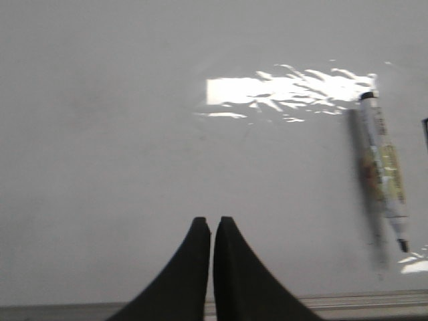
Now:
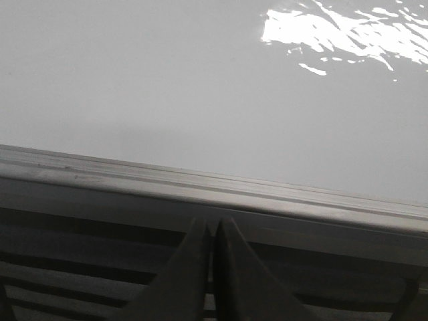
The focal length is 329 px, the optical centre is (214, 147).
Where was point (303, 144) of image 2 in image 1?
hidden
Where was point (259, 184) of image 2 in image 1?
hidden
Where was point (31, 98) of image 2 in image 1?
out of view
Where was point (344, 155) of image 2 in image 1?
hidden
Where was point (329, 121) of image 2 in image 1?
hidden
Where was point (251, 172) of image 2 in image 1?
hidden
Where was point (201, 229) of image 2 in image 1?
on the gripper
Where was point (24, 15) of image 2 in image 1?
out of view
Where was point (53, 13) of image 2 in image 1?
out of view
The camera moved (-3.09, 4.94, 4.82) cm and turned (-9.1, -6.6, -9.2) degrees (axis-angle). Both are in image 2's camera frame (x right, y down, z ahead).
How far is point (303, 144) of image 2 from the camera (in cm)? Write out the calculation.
In image 1: hidden, so can't triangulate
Depth by eye ≈ 20.8 cm
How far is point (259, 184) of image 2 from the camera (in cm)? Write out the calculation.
In image 1: hidden, so can't triangulate
Depth by eye ≈ 20.3 cm
